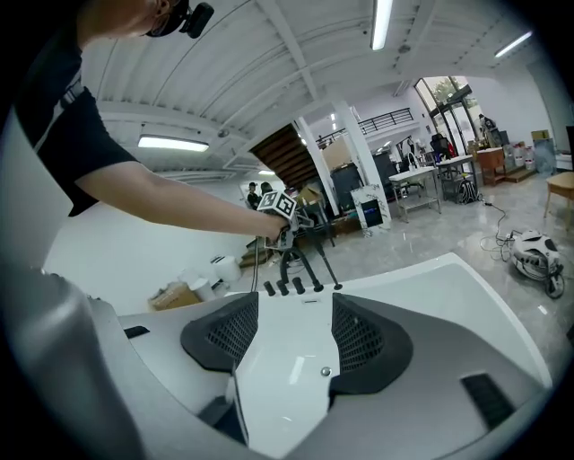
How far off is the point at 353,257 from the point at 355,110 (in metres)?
8.016

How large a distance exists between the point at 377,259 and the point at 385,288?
1.280 metres

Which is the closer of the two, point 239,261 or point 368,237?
point 368,237

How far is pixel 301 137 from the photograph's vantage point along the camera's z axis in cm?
314.4

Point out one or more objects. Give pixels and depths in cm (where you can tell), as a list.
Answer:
- tub [449,288]
- dark hose [283,265]: 48.5 cm
- knobs [282,288]: 73.0 cm

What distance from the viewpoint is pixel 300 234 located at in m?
2.795

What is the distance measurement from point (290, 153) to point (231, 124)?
182.5 centimetres

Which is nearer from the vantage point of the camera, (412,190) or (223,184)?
(412,190)

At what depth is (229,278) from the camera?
276.5cm

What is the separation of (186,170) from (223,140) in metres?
1.064

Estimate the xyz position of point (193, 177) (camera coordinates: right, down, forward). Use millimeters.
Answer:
(-2352, -1256, 2677)

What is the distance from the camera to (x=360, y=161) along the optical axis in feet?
7.393

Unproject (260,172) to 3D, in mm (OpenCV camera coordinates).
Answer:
(-1230, -2246, 4907)

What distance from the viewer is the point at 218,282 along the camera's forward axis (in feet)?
9.614

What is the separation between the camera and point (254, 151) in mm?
3307

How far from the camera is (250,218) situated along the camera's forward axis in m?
0.329

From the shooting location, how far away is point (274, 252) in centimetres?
340.4

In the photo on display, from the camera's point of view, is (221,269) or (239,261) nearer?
(221,269)
